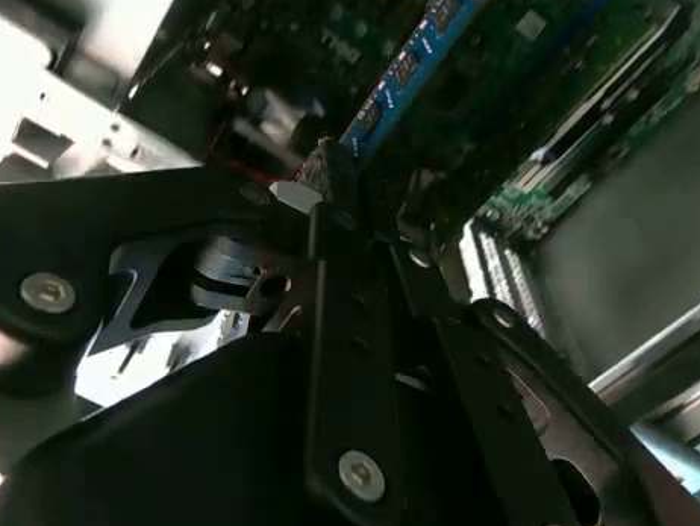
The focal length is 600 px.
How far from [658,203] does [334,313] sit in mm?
307

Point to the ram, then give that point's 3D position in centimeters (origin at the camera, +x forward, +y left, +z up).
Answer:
(417, 58), at (15.7, -1.8, 5.4)

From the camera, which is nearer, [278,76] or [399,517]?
[399,517]

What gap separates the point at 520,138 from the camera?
1.041ft

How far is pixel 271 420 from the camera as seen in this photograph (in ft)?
0.253

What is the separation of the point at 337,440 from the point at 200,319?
5.2 cm

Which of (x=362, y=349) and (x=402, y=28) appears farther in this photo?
(x=402, y=28)

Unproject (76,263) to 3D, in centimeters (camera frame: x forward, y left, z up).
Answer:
(8.0, 3.8, 0.0)

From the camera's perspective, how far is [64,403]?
0.075 metres

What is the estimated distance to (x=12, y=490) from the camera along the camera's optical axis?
0.056m

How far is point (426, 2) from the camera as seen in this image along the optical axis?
1.063 ft

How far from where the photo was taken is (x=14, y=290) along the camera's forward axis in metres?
0.071

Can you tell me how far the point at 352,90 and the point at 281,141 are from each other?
145 mm

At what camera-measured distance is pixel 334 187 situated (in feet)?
0.458

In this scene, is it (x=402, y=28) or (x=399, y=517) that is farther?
(x=402, y=28)

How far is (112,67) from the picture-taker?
210mm

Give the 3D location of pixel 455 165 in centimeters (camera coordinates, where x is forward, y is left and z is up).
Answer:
(37.5, -6.5, 6.0)

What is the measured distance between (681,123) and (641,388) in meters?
0.170
